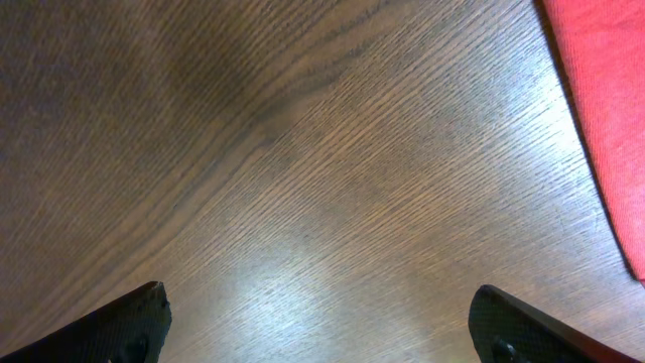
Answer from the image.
Where does the cloth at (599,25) lie vertically with respect to the gripper's line of approach, according to the wrist camera? (in inches) No need to be exact. Say it as you would aloud.
=> three inches up
how far till the fingertips are even with the cloth
(in inches) No need to be exact. Say it as you would aloud.
=> three inches
Relative to my gripper, is the cloth on the left or the right?
=> right
